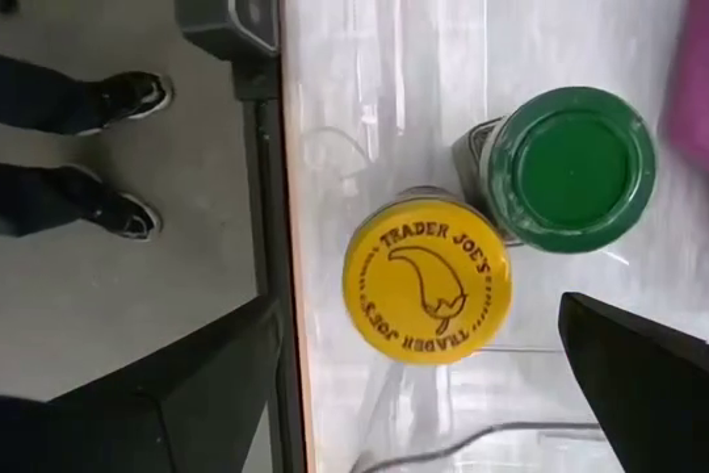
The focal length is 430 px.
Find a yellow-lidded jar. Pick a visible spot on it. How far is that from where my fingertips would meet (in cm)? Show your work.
Where the fingertips would meet: at (426, 310), depth ~ 10.9 cm
Yellow-lidded jar: at (426, 285), depth ~ 11.8 cm
Ahead = object depth - fingertip depth = 11.8 - 10.9 = 0.9 cm
Right of the fingertips ~ 0.1 cm
Down from the fingertips ~ -0.5 cm
Distance = sqrt(ahead**2 + right**2 + down**2) = sqrt(0.9**2 + 0.1**2 + (-0.5)**2) = 1.0 cm
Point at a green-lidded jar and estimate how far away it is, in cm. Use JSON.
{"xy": [574, 166], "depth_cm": 11.0}
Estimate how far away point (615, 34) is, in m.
0.20
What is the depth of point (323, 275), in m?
0.23
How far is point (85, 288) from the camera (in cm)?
101.3
